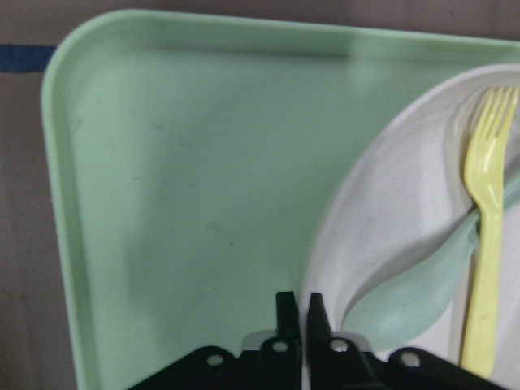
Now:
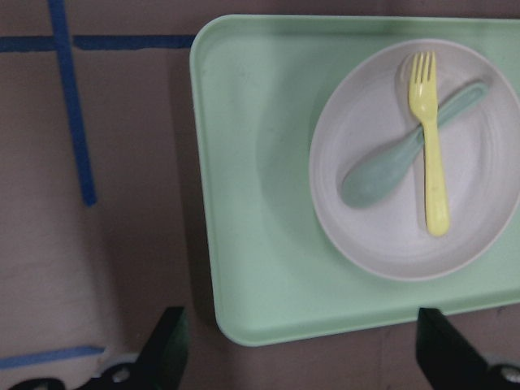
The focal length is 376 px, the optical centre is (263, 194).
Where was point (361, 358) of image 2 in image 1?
out of view
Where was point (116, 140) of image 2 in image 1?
out of view
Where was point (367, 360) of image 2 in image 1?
out of view
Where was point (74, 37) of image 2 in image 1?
out of view
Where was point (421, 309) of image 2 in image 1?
on the gripper
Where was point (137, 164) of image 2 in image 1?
out of view
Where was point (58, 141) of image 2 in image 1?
out of view
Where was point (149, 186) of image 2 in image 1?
out of view
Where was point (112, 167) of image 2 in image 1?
out of view
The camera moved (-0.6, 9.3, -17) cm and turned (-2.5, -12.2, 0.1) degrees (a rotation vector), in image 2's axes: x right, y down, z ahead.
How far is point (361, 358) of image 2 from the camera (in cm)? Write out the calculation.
Same point in image 1: out of view, so can't triangulate
Depth ≈ 36.8 cm
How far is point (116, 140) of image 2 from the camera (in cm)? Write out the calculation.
Same point in image 1: out of view, so can't triangulate
Depth ≈ 29.4 cm
